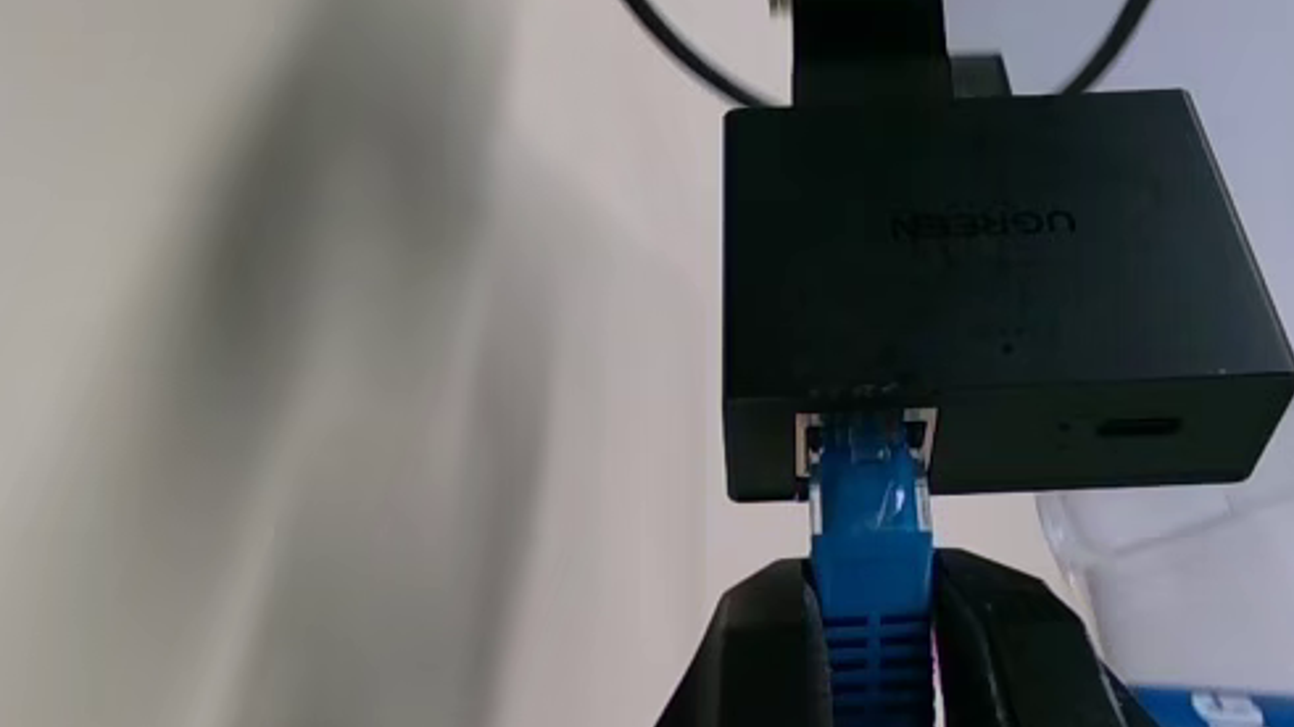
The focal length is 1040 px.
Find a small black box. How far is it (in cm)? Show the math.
Pixel: (1029, 269)
Opposite edges: (726, 307), (1263, 282)
Size in pixels = √((1263 - 726)² + (307 - 282)²) = 538 px
True size ≈ 6.0 cm
Distance from the camera = focal length × true size / size in pixels = 1040 × 6.0 / 538 = 11.6 cm
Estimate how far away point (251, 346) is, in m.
0.166
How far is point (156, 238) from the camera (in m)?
0.155
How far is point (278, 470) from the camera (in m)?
0.163
